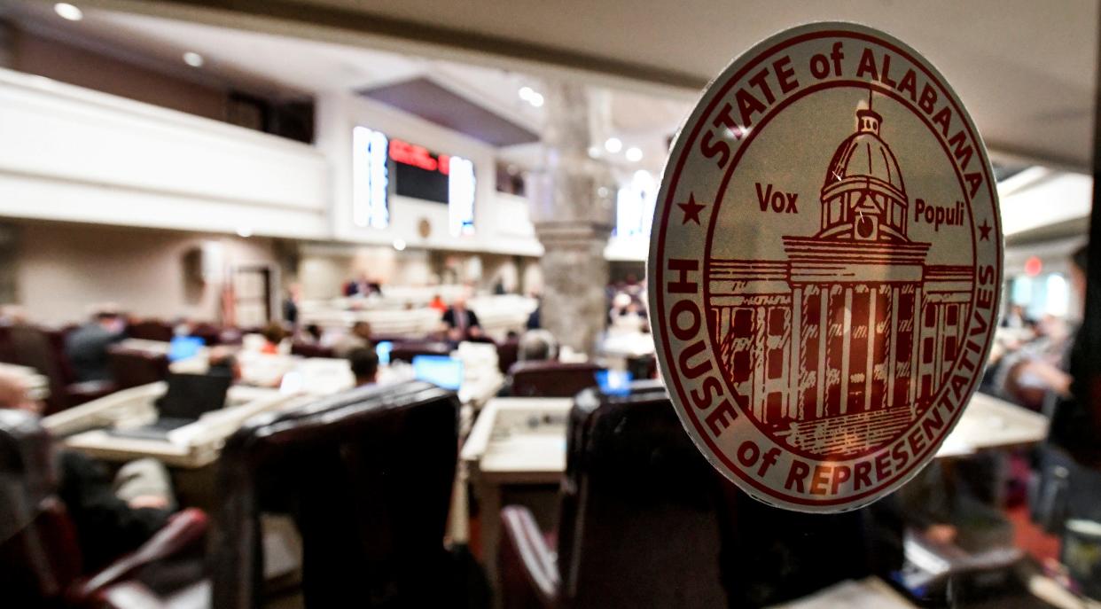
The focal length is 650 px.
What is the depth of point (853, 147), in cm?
48.4
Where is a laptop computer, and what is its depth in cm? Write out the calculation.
Pixel: (183, 404)
Edges: (118, 435), (229, 376)
Apparent size = sqrt((229 - 118)**2 + (435 - 376)**2) = 126 px
Physical size ~ 37.9 cm
Distance = focal length * physical size / apparent size = 650 * 37.9 / 126 = 195.5 cm
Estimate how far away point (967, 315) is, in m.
0.531
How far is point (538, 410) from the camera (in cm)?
159.6
